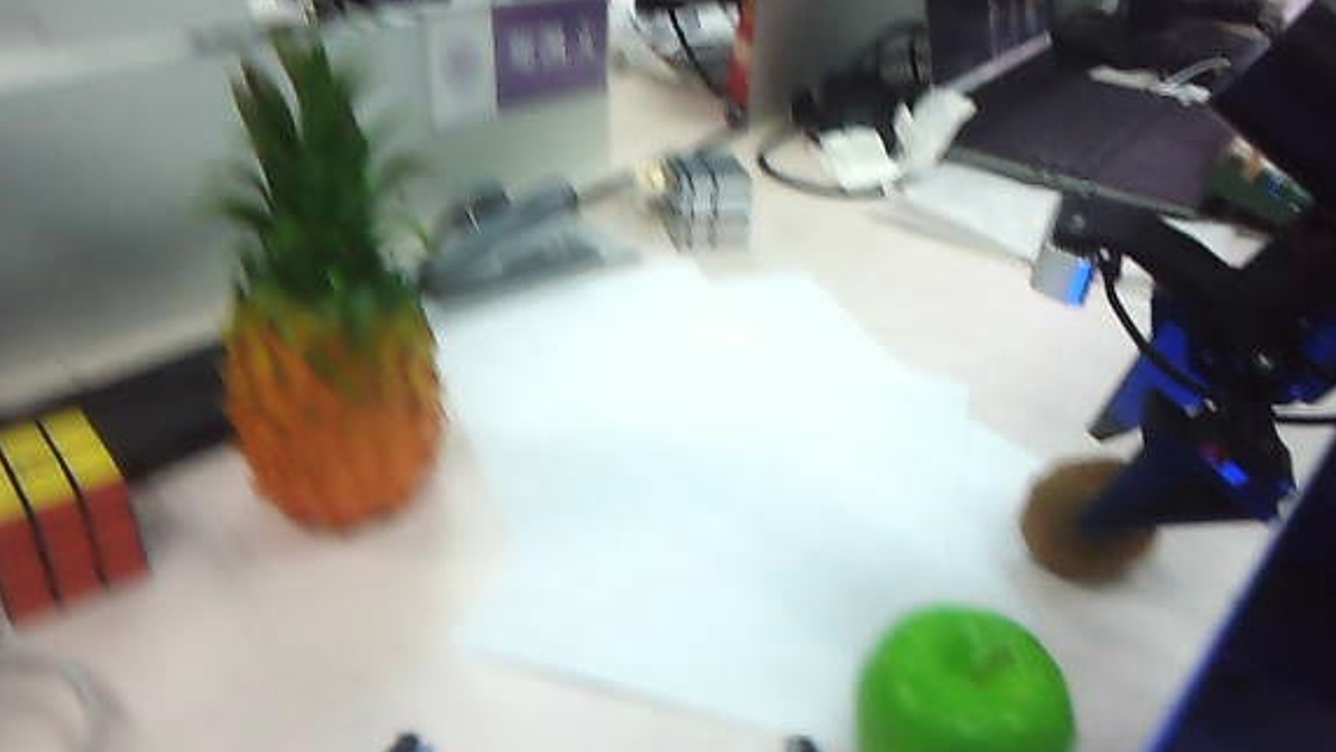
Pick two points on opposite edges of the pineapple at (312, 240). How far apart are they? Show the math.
True span: about 22.8 cm
Edge pixels: (287, 37), (349, 524)
Span in the image = sqrt((349 - 287)^2 + (524 - 37)^2) = 491 px
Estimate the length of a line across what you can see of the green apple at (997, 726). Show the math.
True span: about 7.5 cm
Edge pixels: (858, 726), (1073, 726)
Span in the image = 1073 - 858 = 215 px
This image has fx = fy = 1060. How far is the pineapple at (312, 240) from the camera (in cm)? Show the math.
Depth = focal length * true span / span in the image = 1060 * 22.8 / 491 = 49.2 cm
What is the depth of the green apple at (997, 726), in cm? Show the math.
Depth = focal length * true span / span in the image = 1060 * 7.5 / 215 = 37.0 cm
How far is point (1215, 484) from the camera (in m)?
0.418
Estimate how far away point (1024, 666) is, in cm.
38.3
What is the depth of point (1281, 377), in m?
0.421
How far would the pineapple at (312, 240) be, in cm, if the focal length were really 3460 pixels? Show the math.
Depth = focal length * true span / span in the image = 3460 * 22.8 / 491 = 160.7 cm
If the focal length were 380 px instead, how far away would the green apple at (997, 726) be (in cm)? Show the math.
Depth = focal length * true span / span in the image = 380 * 7.5 / 215 = 13.3 cm
